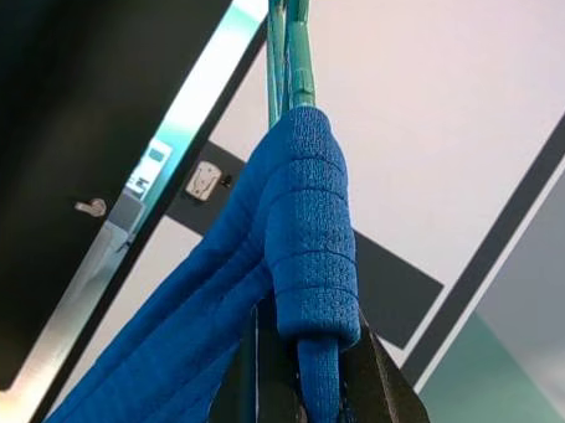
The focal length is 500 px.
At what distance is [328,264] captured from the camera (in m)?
0.08

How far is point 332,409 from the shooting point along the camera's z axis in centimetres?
7.1

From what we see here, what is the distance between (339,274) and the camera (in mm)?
81

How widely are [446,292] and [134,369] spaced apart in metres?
1.18

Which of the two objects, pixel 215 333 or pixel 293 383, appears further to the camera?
pixel 215 333

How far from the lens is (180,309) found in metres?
0.12

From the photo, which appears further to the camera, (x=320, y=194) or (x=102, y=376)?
(x=102, y=376)

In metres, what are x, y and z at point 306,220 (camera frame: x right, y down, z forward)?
(0.004, 0.002, 0.086)

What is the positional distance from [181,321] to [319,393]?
0.183 feet

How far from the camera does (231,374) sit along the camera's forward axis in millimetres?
75

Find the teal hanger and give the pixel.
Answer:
[284,17]

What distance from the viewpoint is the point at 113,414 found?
0.12m

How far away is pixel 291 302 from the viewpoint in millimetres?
78

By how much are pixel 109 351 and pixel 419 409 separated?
97 mm

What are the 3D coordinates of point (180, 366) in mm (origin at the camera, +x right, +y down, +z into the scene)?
(-23, 35, 112)

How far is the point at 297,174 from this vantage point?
3.62 inches

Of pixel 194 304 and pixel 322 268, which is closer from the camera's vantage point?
pixel 322 268

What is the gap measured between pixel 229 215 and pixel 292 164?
3.1cm
